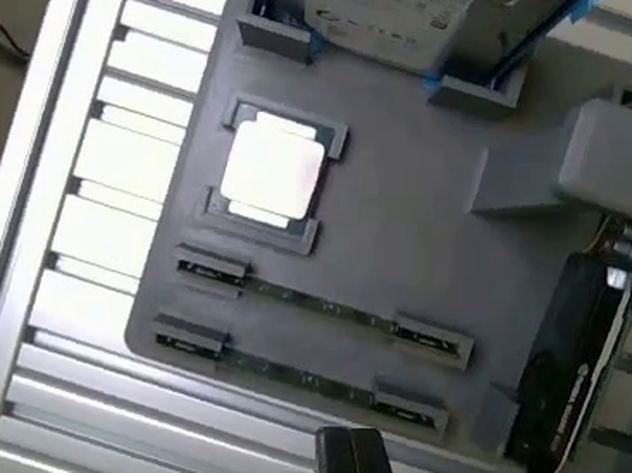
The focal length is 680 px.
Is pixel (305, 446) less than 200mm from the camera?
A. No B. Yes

A.

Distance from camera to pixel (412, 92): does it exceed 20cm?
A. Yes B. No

A.

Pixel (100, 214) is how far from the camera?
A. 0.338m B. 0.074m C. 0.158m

A.

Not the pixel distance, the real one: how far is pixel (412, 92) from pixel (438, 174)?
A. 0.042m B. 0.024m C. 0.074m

A.

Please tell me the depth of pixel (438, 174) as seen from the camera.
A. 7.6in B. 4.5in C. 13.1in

C.

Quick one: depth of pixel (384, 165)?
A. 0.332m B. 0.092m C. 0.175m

A.

